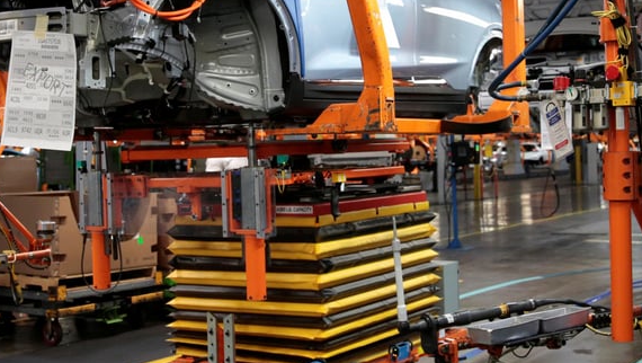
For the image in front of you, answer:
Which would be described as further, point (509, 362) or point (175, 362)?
point (509, 362)

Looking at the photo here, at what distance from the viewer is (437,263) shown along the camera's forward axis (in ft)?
18.7

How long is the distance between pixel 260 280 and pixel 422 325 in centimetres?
95

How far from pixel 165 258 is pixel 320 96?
4145 mm

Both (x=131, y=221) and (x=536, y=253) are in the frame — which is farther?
(x=536, y=253)

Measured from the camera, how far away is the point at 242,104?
4.26 m

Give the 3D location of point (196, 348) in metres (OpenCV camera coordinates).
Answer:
(-0.65, 0.88, 4.73)

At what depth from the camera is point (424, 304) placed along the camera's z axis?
17.7 feet

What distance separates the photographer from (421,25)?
16.1 ft

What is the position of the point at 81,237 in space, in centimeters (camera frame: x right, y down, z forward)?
(-196, 45, 729)

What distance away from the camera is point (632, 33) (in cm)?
424

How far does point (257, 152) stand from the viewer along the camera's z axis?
4243 mm

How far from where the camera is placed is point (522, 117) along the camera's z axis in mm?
5066

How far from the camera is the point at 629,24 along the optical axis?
4.23 meters

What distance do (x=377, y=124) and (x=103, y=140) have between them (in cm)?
168

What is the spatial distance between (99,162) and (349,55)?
1341mm

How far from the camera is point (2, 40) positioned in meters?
3.69

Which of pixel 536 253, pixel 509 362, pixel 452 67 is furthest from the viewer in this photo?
pixel 536 253

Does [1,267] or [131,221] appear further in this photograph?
[1,267]

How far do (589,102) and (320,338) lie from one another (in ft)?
5.56

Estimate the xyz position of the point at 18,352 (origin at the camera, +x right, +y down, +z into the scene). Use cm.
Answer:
(-233, 131, 693)

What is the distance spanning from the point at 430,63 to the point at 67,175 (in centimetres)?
464

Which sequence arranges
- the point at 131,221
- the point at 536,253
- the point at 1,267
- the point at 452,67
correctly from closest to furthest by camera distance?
1. the point at 131,221
2. the point at 452,67
3. the point at 1,267
4. the point at 536,253
